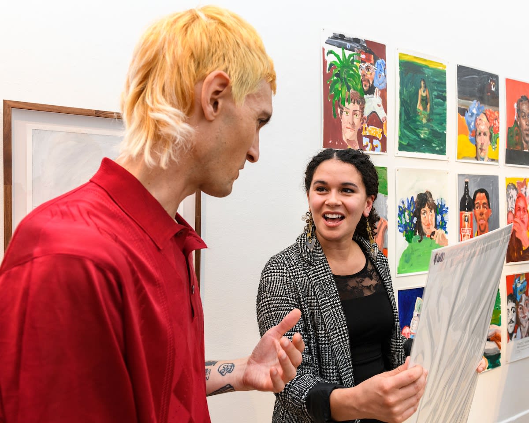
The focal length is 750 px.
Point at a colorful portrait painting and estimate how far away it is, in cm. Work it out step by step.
Position in the image: (354, 93)
Edge pixels: (348, 36), (359, 148)
Size in the image = √((359 − 348)² + (148 − 36)²) = 113 px
Physical size ≈ 40.2 cm
Distance from the camera = focal length × physical size ÷ size in the image = 750 × 40.2 ÷ 113 = 266.8 cm
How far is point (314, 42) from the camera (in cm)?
256.1
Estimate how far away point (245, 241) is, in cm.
242.2
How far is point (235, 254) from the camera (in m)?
2.400
